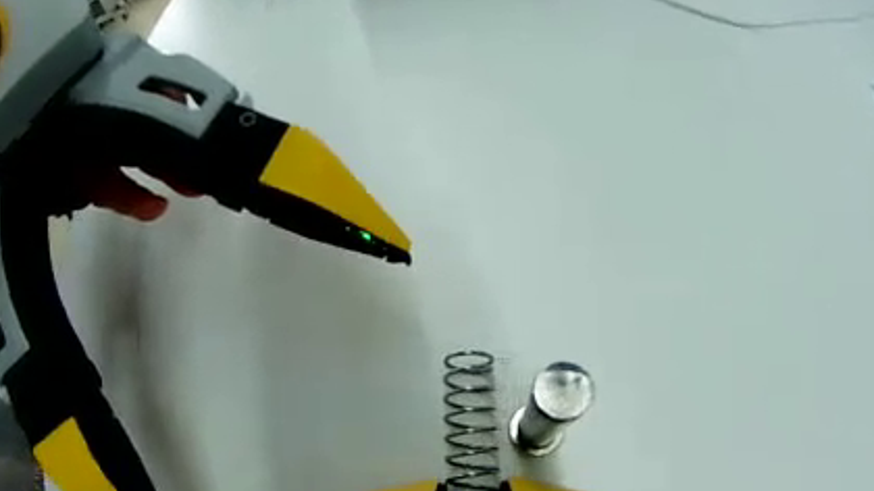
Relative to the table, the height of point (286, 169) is 58 millimeters.
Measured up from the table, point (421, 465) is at 0 millimeters.
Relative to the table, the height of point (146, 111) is 81 millimeters.
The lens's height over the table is 137 millimeters.
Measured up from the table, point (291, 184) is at 56 millimeters.
